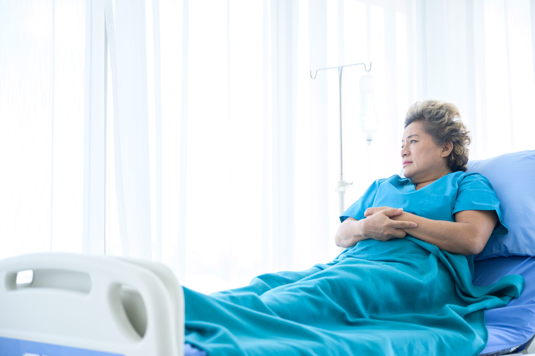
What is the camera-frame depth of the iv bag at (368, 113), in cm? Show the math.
Edges: (364, 74), (369, 144)
True span across the line of sight ≈ 37.4 cm
Span in the image = √((369 - 364)² + (144 - 74)²) = 70 px
Focal length ≈ 420 px
Distance = focal length · true span / span in the image = 420 · 37.4 / 70 = 224.4 cm
